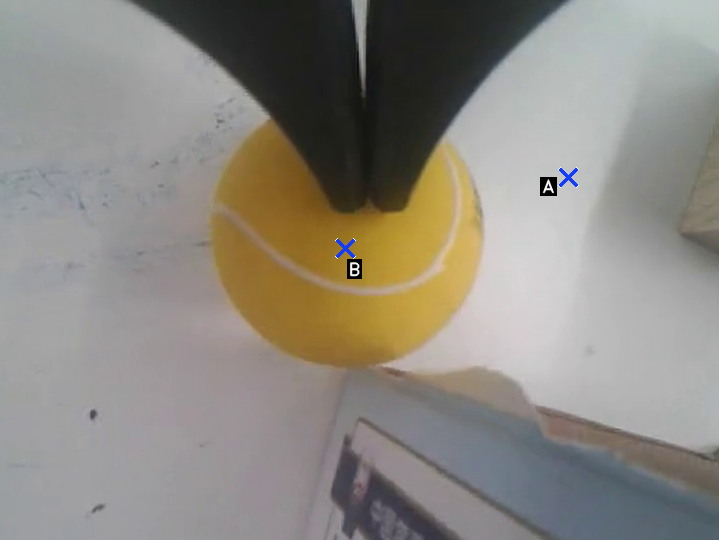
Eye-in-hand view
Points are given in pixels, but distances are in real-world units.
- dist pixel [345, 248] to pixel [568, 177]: 0.10m.
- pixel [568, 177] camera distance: 0.19m.
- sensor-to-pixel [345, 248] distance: 0.12m.
